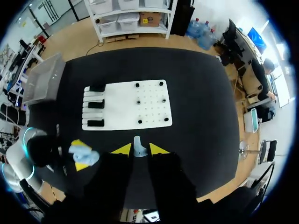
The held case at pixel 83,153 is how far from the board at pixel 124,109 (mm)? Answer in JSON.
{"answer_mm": 188}
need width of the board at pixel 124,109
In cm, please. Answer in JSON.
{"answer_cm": 16}
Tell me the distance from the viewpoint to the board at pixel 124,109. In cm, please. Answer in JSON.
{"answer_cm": 30}
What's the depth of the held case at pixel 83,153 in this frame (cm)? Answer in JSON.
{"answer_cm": 13}
